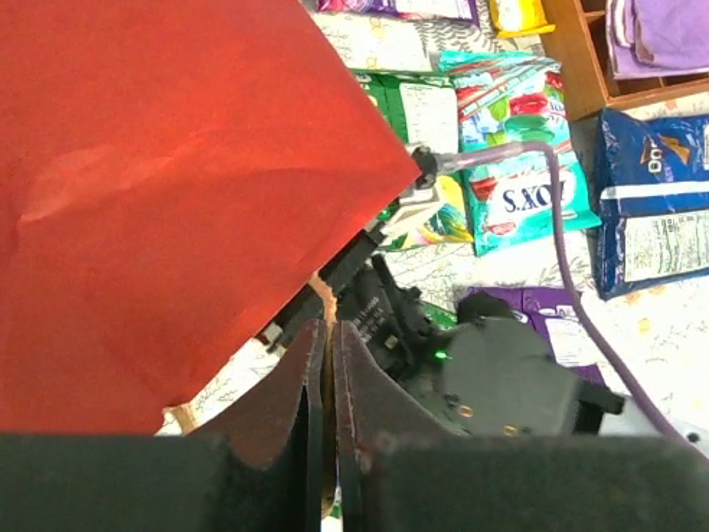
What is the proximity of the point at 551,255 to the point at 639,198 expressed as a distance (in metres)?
0.107

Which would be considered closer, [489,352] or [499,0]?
[489,352]

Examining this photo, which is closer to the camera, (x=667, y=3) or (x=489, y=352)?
(x=489, y=352)

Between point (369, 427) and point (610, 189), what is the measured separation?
52.2cm

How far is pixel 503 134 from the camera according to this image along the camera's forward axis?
1.612 feet

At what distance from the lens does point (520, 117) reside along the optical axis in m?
0.498

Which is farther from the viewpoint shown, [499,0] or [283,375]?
[499,0]

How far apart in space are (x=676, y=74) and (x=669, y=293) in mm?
225

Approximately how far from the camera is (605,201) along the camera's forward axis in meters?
0.535

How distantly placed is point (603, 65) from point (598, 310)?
0.243 metres

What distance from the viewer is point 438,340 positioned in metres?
0.268

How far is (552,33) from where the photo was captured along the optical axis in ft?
1.787

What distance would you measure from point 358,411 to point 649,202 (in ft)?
1.818

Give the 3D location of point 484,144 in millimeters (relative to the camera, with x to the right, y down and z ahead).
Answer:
(113, -105, 486)

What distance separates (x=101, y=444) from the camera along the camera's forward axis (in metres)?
0.033

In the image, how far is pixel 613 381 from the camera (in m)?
0.546

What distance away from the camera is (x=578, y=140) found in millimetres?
567

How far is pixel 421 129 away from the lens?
1.474ft

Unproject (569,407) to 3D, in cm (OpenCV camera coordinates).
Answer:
(9.6, 6.3, 25.1)

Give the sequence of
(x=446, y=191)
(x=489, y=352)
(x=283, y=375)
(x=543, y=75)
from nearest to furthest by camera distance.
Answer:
(x=283, y=375)
(x=489, y=352)
(x=446, y=191)
(x=543, y=75)

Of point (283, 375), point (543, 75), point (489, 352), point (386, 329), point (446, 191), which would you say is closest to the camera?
point (283, 375)

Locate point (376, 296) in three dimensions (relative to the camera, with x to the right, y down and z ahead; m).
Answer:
(0.012, 0.017, 0.317)

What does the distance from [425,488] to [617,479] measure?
11 millimetres
